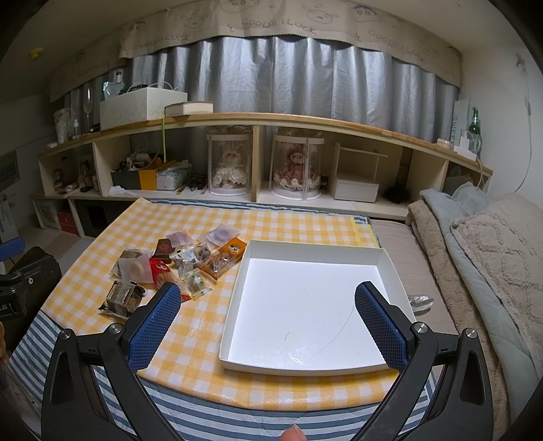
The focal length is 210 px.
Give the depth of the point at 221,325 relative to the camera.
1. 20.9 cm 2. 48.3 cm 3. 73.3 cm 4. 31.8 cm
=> 4. 31.8 cm
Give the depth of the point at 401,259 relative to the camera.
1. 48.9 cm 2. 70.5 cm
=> 1. 48.9 cm
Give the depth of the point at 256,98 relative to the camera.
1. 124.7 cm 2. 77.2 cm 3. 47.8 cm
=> 2. 77.2 cm
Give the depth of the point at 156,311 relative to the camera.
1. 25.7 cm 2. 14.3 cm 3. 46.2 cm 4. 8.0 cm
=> 4. 8.0 cm
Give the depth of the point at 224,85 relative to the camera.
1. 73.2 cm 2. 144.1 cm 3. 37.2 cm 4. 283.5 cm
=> 1. 73.2 cm
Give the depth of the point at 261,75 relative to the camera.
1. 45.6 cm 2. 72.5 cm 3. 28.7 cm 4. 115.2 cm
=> 2. 72.5 cm
